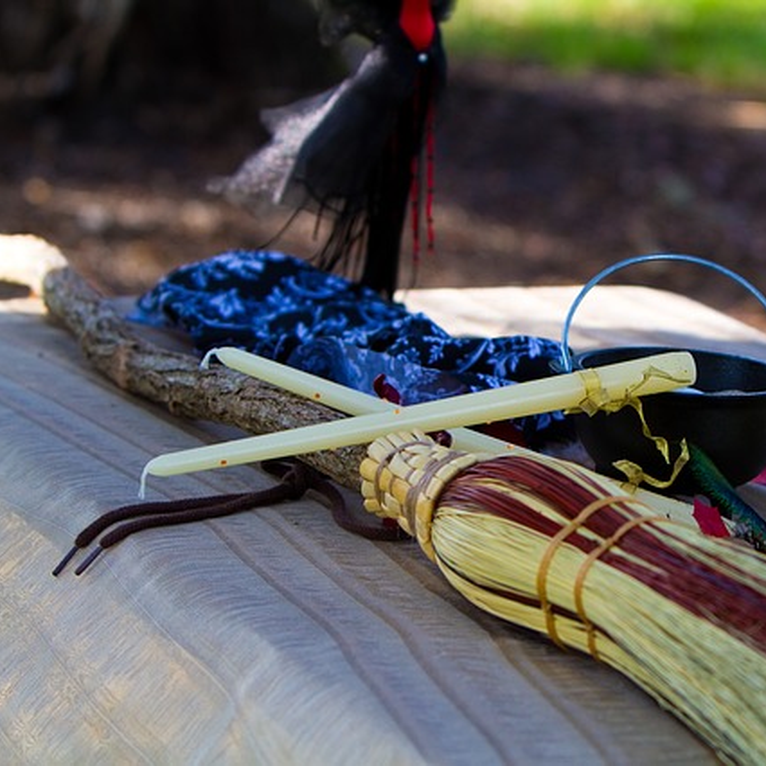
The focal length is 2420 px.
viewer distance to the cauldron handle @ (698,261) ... 55.4 in
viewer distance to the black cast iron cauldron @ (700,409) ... 50.8 in
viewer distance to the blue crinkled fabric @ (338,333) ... 61.6 in
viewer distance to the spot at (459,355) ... 59.2 in
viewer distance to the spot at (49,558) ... 52.5 in
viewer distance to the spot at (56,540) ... 52.7 in
